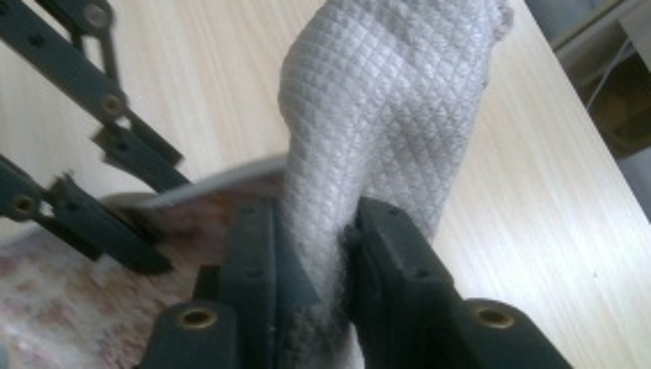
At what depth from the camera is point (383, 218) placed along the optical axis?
94mm

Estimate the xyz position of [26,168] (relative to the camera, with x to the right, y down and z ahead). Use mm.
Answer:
(-134, -7, 210)

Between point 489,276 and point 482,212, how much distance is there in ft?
0.157

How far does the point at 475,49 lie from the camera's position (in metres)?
0.098

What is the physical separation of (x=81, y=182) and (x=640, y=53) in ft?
5.921

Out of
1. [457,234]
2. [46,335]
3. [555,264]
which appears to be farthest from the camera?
[555,264]

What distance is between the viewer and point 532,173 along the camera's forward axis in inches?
16.31

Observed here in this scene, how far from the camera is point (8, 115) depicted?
21.6cm

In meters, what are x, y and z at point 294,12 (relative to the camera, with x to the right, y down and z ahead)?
(-0.022, -0.119, 0.351)

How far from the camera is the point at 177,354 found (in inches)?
2.34

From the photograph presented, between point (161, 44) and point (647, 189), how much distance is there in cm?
211.8

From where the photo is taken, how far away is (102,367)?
0.186 metres

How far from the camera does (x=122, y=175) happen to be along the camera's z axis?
23.3 centimetres

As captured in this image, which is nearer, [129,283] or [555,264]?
[129,283]

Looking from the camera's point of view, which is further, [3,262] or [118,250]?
[3,262]

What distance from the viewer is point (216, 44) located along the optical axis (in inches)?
11.85

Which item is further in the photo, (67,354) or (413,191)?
(67,354)

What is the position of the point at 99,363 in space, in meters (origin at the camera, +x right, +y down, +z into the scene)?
(-0.090, 0.071, 0.187)

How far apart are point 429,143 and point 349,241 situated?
2.6cm

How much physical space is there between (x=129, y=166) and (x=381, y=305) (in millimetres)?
93

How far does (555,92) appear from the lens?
1.622 ft

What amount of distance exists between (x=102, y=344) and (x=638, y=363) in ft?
1.211

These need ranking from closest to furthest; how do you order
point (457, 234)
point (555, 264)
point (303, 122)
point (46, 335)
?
point (303, 122)
point (46, 335)
point (457, 234)
point (555, 264)
